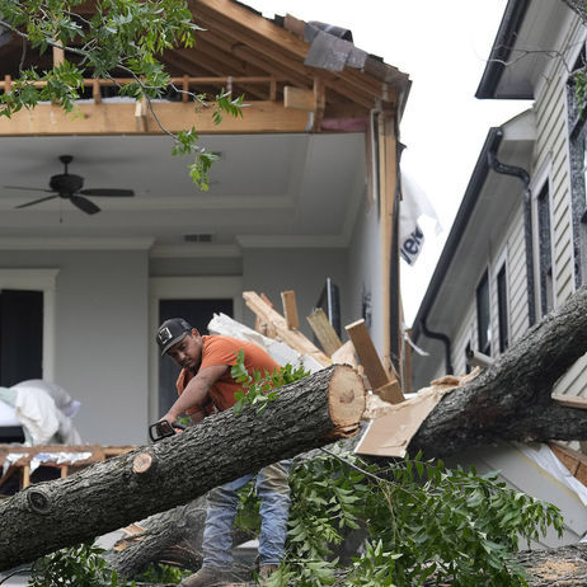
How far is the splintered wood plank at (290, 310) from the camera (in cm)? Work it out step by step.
Opposite edges: (287, 290), (293, 330)
Real span ≈ 38.7 cm
Span in the image = √((293 − 287)² + (330 − 290)²) = 40 px
Focal length ≈ 1350 px
Depth = focal length × real span ÷ span in the image = 1350 × 38.7 ÷ 40 = 1306.1 cm
